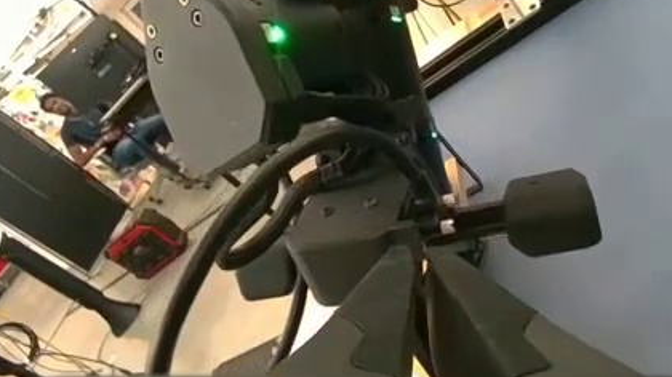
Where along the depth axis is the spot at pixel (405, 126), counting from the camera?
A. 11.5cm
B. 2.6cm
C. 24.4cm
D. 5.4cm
C
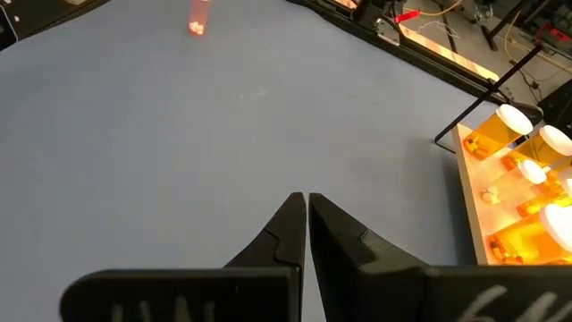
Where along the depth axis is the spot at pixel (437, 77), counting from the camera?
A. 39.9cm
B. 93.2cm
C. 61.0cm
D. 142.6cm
C
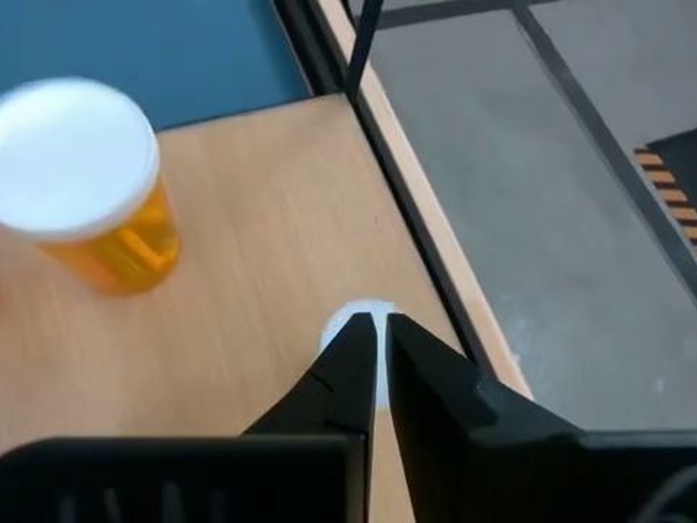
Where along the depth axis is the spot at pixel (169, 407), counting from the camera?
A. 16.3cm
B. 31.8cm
A
